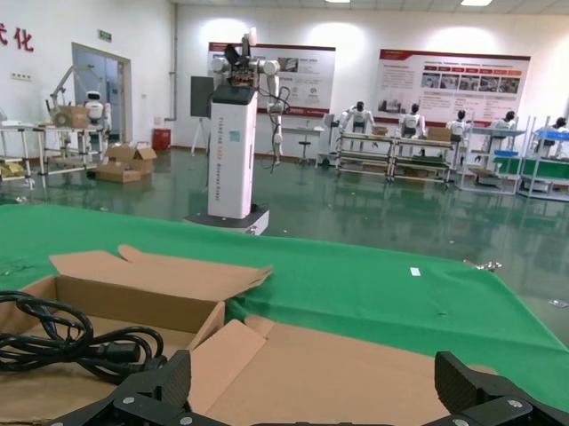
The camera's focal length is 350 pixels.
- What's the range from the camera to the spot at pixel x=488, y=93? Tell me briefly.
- 19.5 ft.
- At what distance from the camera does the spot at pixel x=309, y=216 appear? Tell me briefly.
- About 12.6 ft.
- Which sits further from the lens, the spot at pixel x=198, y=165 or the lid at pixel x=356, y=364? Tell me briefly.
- The spot at pixel x=198, y=165, I'd say.
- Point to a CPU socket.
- I don't see any CPU socket in this image.
